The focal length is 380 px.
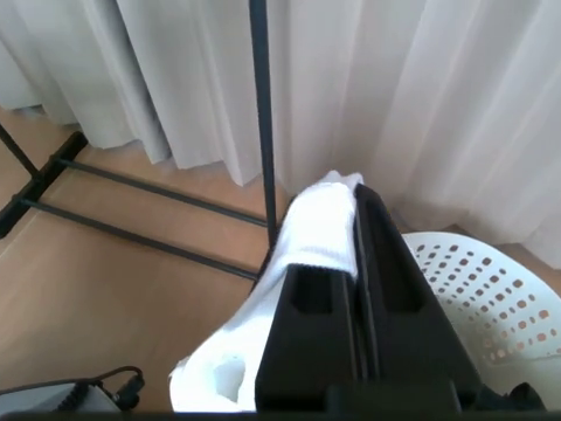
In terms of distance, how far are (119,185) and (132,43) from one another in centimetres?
49.1

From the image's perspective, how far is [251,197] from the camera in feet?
3.860

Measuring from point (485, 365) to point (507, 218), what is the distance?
0.367 meters

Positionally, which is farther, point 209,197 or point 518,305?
point 209,197

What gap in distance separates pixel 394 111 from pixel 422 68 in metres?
0.108

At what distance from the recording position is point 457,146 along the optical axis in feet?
2.560

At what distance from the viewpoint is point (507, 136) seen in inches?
28.75

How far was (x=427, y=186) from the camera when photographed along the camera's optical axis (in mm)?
928

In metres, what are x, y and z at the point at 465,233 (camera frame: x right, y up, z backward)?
(0.542, -0.066, -1.064)

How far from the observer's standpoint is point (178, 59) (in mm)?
902

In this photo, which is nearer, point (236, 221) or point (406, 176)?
point (406, 176)

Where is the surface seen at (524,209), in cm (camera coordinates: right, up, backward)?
(59.8, 0.2, -87.8)

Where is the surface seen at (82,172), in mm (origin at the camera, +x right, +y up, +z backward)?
(-614, 119, -1244)

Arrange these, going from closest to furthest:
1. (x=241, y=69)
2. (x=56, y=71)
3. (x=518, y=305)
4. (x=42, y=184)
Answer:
(x=518, y=305) → (x=241, y=69) → (x=56, y=71) → (x=42, y=184)

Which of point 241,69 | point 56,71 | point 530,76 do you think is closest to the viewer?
point 530,76

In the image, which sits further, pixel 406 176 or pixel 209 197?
pixel 209 197

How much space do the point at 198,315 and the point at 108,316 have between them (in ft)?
0.734

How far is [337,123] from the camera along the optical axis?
94.6 cm

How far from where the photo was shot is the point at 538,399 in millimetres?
560

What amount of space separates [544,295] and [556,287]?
421 mm

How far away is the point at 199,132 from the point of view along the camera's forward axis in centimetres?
109.6

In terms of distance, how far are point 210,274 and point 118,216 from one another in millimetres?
338

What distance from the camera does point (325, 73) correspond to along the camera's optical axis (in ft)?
2.633
